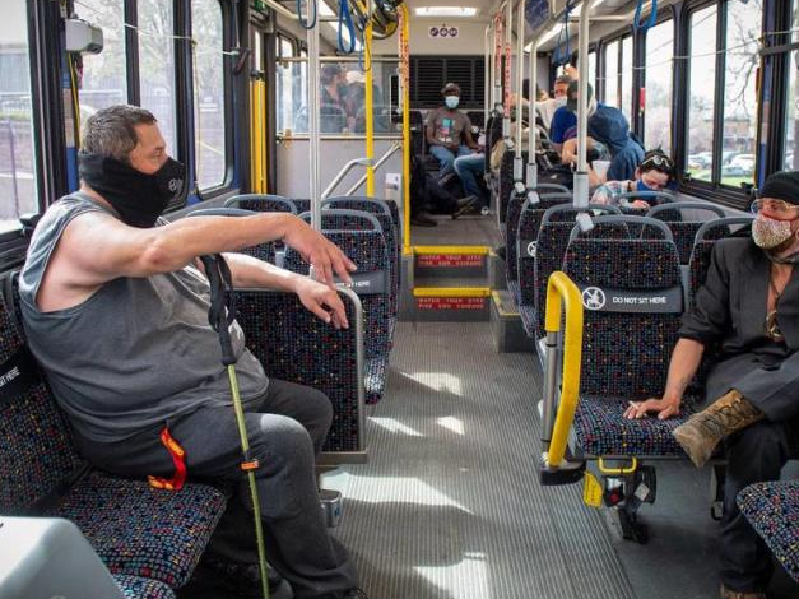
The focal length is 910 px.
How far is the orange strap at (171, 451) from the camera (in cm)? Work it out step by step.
Edges: (169, 427), (153, 488)
True size ≈ 17.5 cm
Apparent size = sqrt((169 - 153)^2 + (488 - 427)^2) = 63 px
Distance = focal length * true size / apparent size = 910 * 17.5 / 63 = 252.8 cm
